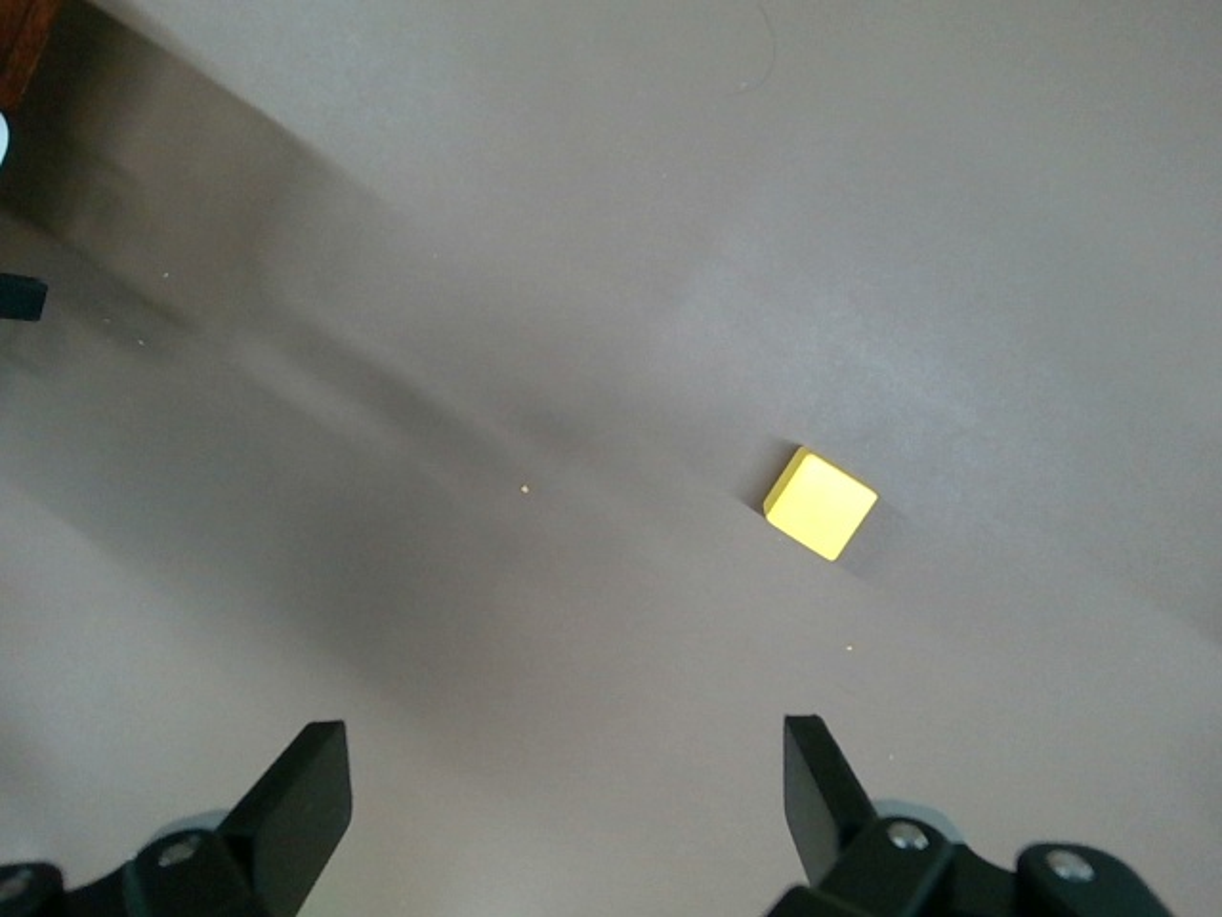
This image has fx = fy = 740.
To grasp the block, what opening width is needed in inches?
Around 2.1 inches, I'd say.
